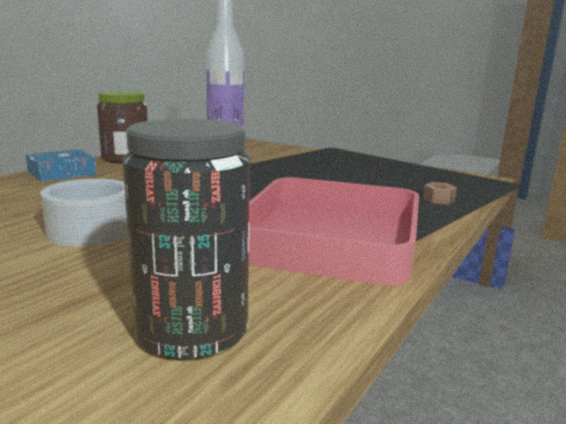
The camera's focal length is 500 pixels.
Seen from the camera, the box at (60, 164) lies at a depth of 75 centimetres.
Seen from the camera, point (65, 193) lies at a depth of 57 centimetres.
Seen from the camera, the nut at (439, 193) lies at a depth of 70 centimetres.
